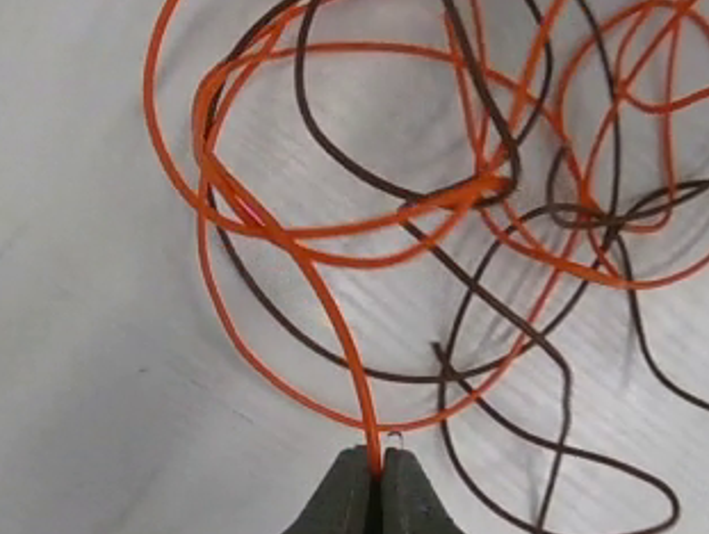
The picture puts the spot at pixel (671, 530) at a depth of 23.6 cm.
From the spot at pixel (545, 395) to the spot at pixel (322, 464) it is 6.1 cm.
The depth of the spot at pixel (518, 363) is 23.2 cm.
